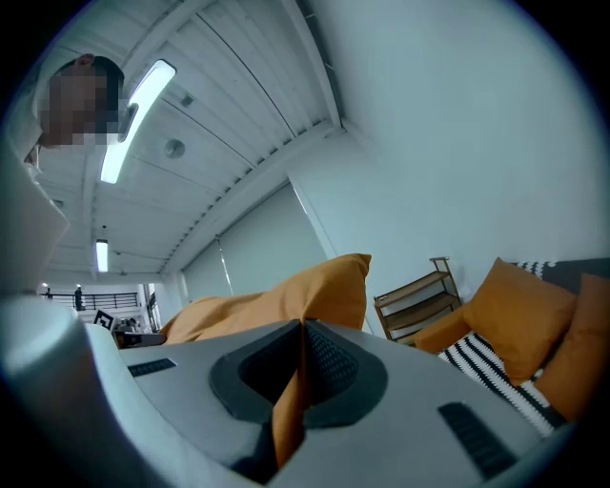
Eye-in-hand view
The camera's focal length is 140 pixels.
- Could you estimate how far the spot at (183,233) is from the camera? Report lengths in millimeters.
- About 2451mm from the camera.
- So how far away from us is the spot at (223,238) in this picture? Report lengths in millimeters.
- Somewhere near 2470mm.
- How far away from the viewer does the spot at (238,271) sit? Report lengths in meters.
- Somewhere near 2.228m.
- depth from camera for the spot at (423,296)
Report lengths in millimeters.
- Its depth is about 1100mm.
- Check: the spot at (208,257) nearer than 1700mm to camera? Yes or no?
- No.
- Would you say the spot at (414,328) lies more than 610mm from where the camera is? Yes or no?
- Yes.
